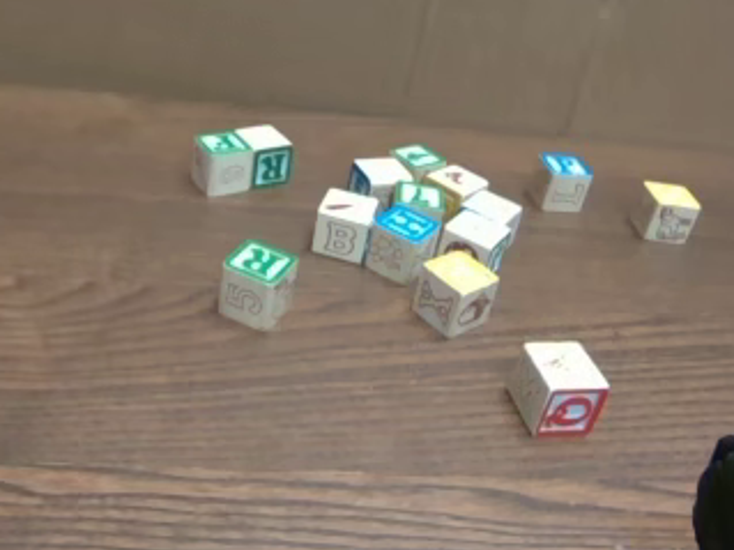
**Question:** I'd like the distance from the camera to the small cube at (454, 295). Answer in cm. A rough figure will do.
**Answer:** 38 centimetres.

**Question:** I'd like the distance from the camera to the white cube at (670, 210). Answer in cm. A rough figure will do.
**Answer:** 50 centimetres.

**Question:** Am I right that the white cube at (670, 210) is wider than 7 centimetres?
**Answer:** No.

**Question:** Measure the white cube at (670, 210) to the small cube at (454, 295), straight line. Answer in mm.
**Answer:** 211 millimetres.

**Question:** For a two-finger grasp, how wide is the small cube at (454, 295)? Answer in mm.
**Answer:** 44 millimetres.

